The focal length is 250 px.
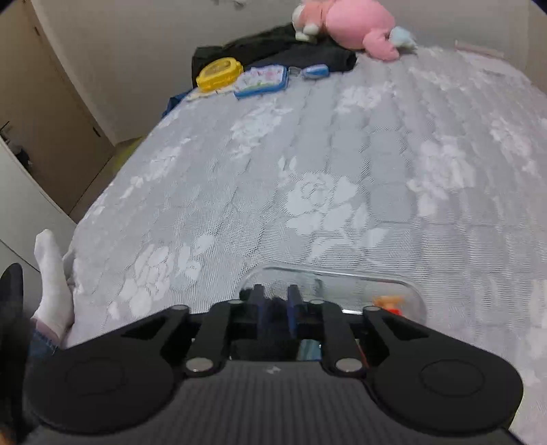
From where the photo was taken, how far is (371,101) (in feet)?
1.651

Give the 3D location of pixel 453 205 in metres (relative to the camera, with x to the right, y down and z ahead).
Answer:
(0.264, -0.036, 0.302)

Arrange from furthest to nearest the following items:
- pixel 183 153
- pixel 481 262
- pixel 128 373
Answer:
pixel 183 153 > pixel 481 262 > pixel 128 373

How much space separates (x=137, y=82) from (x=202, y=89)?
1084mm

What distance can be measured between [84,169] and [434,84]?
7.800ft

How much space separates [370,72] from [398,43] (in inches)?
9.19

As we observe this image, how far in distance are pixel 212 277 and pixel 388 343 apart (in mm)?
299

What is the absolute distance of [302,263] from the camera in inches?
12.55

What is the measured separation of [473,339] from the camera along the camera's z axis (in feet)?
0.651

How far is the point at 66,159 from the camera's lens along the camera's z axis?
4.967 ft

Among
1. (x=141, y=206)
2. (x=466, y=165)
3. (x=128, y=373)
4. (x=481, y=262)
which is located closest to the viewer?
(x=128, y=373)

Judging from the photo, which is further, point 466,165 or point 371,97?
point 371,97

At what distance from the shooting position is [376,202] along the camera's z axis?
1.121 feet

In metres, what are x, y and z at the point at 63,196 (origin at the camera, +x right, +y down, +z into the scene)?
(-1.714, -0.270, 1.549)

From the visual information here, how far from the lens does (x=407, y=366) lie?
51 millimetres

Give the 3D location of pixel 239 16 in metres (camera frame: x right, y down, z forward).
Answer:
(-0.166, -1.052, 0.923)

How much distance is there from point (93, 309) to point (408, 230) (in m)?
0.519

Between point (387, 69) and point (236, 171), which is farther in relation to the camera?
point (387, 69)

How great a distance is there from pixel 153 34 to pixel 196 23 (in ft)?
1.021

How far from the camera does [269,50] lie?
0.739 meters

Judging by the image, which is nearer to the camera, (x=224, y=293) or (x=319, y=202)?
(x=224, y=293)

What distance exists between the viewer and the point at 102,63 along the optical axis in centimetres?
123.5

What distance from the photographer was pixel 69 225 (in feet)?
3.707
